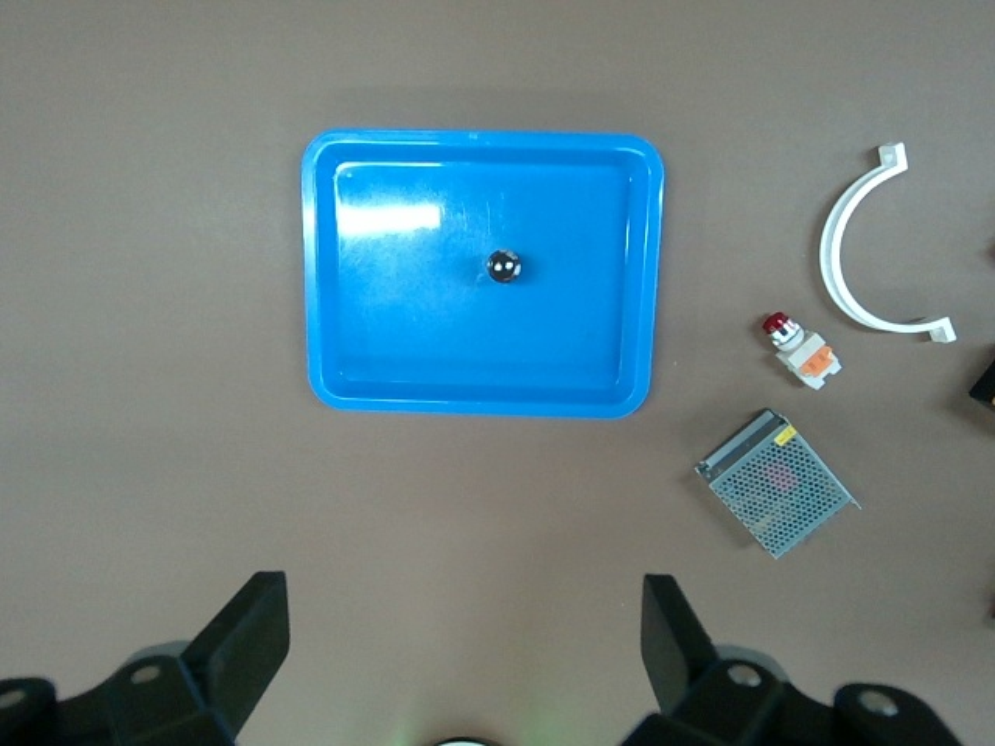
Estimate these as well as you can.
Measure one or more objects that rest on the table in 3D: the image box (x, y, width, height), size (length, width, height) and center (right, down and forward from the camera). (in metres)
- white curved plastic part: [819, 143, 137, 200]; [0.195, 0.101, 0.026]; [0.360, -0.106, 0.574] m
- metal power supply: [696, 409, 164, 149]; [0.124, 0.099, 0.040]; [0.278, 0.110, 0.609] m
- blue plastic tray: [302, 131, 362, 287]; [0.331, 0.260, 0.032]; [-0.017, -0.091, 0.582] m

